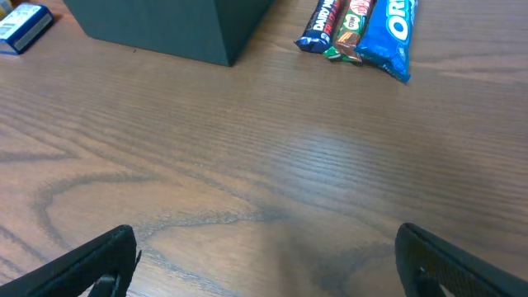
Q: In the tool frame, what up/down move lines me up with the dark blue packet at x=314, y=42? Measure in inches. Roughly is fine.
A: Up: 2 in
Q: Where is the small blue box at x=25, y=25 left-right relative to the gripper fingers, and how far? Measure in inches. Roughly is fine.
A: Left: 12 in
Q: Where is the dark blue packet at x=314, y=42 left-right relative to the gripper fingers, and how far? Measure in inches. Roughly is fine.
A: Right: 2 in
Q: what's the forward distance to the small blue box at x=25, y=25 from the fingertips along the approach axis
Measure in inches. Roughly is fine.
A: About 11 in
